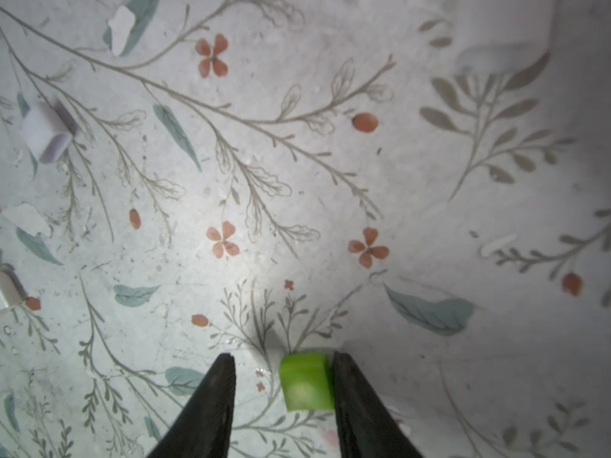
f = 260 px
I'd like the distance from the camera to the surface at <214, 396>. 7.2 cm
What's the spatial distance between the surface at <529, 83> and the surface at <265, 18>? 8.1 cm
For this image, is the surface at <423, 420> less than 20 cm away from the camera? yes
Let me check the distance from the surface at <277, 237> to the surface at <214, 396>. 5.1 cm
The surface at <277, 237>: more than 20 cm from the lens or not? no
How far into the scene is the surface at <265, 18>, counting from the camera? 8.4 cm
Depth to the surface at <495, 94>, please. 7.8 cm
